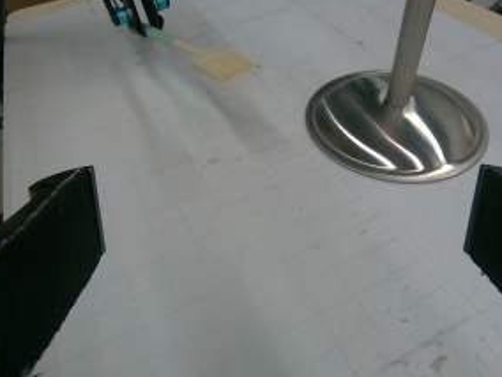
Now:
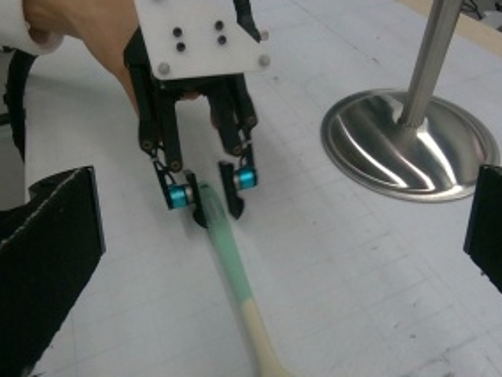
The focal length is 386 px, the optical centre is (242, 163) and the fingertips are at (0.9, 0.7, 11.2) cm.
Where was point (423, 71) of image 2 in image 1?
[405, 47]
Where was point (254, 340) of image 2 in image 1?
[242, 332]
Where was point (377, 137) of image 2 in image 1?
[363, 119]
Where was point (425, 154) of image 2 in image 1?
[412, 134]
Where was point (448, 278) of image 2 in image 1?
[438, 259]
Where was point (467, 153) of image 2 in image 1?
[456, 131]
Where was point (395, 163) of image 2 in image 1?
[382, 145]
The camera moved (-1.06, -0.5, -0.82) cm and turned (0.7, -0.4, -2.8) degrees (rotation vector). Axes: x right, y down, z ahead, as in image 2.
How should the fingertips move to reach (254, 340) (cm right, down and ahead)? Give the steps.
In image 1: (242, 332)
Lens distortion: small
Without the rotation = (242, 332) rotated by (-0.7, 0.4, 2.8) degrees = (236, 338)
Shift in x = 236 − 254 = -18 px
Pixels from centre = 236 − 242 = -6 px
Depth = (focal length × move right − pixels from centre × move ahead) ÷ shift = (386 × (-1.06) − (-6) × (-0.82)) ÷ (-18) = (-409.16 − 4.92) ÷ (-18) = -414.08 ÷ (-18) = 23.0 cm
Right of the camera = (x − centre x) × depth ÷ focal length = (254 − 242) × 23.0 ÷ 386 = 0.7 cm
Down from the camera = (y − centre y) × depth ÷ focal length = (340 − 163) × 23.0 ÷ 386 = 10.5 cm
Offset = (right, down, depth) − fingertips = (0.7, 10.5, 23.0) − (0.9, 0.7, 11.2) = (-0.2, 9.8, 11.8) cm
Between the fingers? no
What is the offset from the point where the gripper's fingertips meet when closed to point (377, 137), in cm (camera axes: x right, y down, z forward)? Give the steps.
In image 1: (363, 119)
Lens distortion: small
Without the rotation = (363, 119) rotated by (-0.7, 0.4, 2.8) degrees = (368, 130)
Shift in x = 368 − 377 = -9 px, too small to triangulate
Depth by eye ≈ 33.1 cm
Right of the camera = (x − centre x) × depth ÷ focal length = (377 − 242) × 33.1 ÷ 386 = 11.6 cm
Down from the camera = (y − centre y) × depth ÷ focal length = (137 − 163) × 33.1 ÷ 386 = -2.2 cm
Offset = (right, down, depth) − fingertips = (11.6, -2.2, 33.1) − (0.9, 0.7, 11.2) = (10.7, -2.9, 21.9) cm
Between the fingers? no
